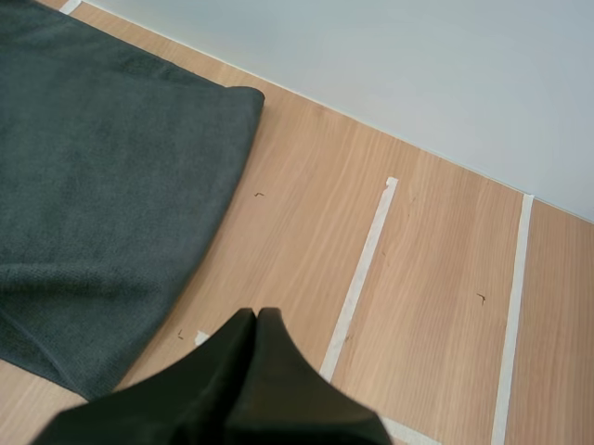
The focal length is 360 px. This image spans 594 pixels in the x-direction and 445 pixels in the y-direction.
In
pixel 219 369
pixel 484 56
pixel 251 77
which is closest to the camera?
pixel 219 369

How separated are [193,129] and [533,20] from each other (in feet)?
1.06

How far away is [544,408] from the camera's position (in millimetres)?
338

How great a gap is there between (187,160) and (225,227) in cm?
8.4

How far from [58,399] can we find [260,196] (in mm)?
245

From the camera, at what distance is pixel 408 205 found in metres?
0.40

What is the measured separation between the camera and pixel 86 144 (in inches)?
14.47

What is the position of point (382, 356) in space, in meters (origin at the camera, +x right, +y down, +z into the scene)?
(0.077, 0.122, 0.334)

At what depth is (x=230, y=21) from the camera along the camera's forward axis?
390 mm

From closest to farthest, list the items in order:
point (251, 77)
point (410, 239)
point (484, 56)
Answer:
point (484, 56) → point (410, 239) → point (251, 77)

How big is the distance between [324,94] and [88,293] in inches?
12.79

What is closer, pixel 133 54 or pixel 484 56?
pixel 484 56

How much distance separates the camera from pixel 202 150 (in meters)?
0.39

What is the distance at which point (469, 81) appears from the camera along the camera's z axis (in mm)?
342

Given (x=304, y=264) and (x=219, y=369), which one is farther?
(x=304, y=264)

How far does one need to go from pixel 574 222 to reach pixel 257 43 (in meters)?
0.43

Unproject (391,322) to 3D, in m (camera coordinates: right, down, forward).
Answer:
(0.088, 0.094, 0.348)

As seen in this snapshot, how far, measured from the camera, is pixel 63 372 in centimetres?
28.2

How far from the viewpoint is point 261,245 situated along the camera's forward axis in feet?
1.18

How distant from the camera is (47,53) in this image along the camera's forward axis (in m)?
0.41

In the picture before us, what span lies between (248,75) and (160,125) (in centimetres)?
12.8

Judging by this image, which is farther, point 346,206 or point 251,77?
point 251,77

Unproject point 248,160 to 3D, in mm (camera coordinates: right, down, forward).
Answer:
(-56, -70, 395)
